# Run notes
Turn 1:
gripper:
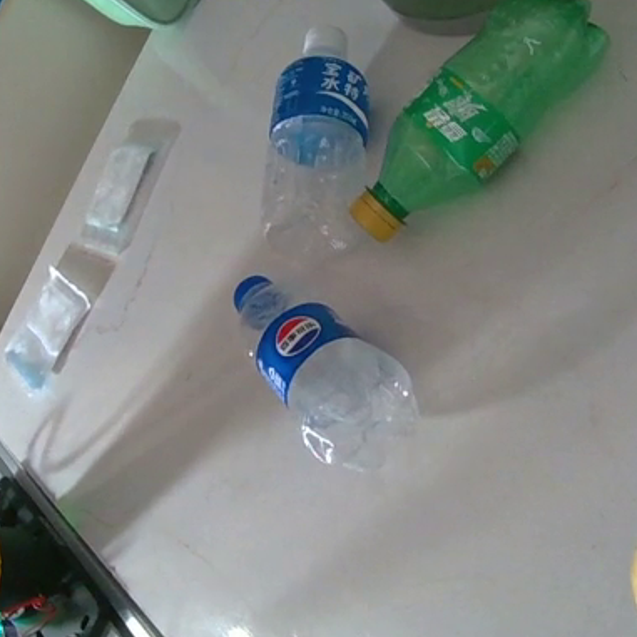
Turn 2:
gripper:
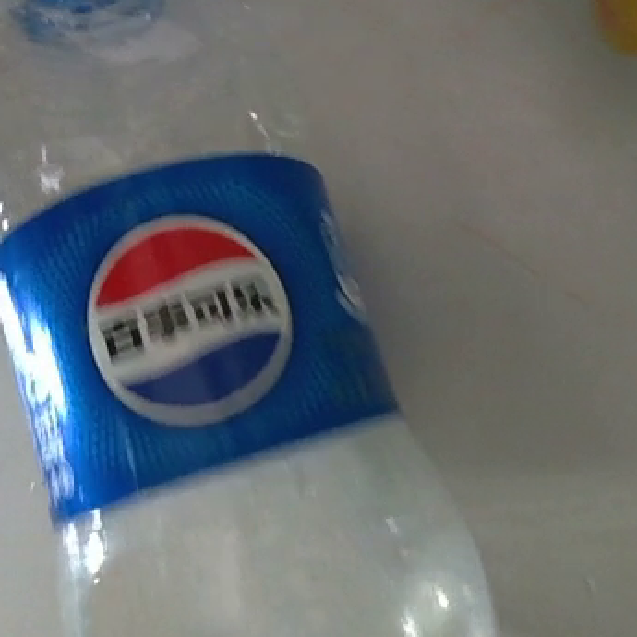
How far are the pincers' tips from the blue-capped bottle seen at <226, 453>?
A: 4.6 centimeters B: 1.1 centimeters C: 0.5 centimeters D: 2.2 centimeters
D
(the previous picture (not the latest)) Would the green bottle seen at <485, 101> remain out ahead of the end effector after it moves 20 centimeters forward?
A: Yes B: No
A
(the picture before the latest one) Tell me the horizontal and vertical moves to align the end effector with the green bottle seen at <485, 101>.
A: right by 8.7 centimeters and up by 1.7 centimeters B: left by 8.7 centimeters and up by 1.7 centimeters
A
